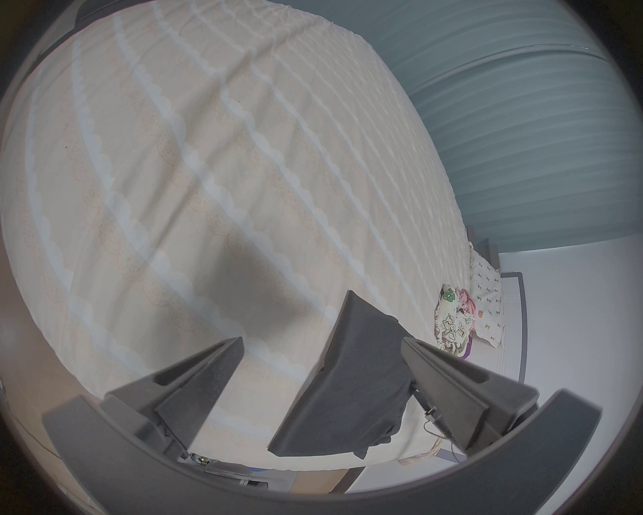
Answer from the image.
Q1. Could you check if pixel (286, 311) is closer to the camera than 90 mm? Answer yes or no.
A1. no

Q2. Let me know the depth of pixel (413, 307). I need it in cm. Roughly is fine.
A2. around 35 cm

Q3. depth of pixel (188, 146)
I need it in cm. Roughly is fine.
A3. around 12 cm

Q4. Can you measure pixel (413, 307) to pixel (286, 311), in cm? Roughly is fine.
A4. around 30 cm

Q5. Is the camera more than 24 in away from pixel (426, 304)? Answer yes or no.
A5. no

